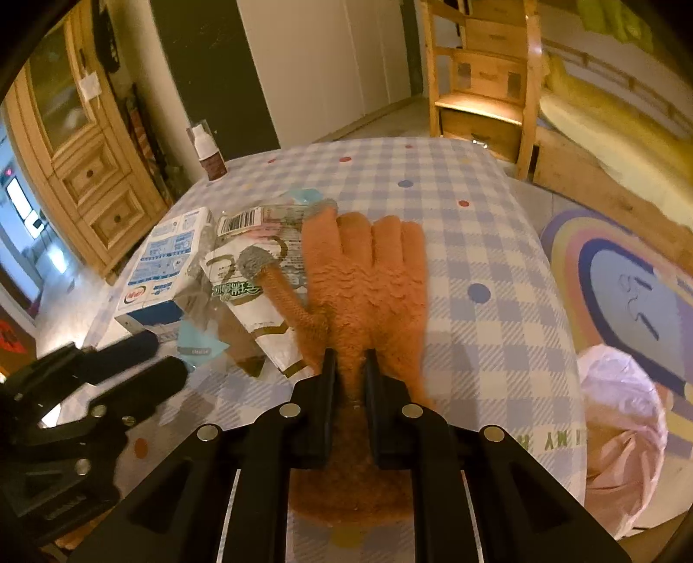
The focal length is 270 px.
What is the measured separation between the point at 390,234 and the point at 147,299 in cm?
16.3

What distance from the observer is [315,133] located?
1.277 meters

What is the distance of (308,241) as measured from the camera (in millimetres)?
153

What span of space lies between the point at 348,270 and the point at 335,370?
5.3 centimetres

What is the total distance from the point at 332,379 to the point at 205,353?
7.0 centimetres

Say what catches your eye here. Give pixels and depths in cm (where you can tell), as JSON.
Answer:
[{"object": "wrappers", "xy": [229, 268], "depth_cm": 15.3}, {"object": "pink trash bag", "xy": [619, 416]}, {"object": "orange glove", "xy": [368, 295], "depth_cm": 13.0}]

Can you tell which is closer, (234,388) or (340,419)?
(340,419)

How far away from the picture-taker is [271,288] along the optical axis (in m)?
0.140

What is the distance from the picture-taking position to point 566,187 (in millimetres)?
798

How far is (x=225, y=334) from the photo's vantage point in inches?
5.01

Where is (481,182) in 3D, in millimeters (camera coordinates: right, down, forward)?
(130, -112, 226)

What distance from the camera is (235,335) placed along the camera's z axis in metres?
0.129

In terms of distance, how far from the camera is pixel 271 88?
0.916 meters

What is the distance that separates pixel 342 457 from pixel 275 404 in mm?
49

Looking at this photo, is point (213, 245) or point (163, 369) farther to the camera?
point (213, 245)

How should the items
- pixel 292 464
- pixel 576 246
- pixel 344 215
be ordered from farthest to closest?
pixel 576 246 → pixel 344 215 → pixel 292 464

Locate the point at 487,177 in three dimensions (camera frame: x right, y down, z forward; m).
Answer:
(0.143, -0.122, 0.234)

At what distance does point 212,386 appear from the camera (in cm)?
13.8
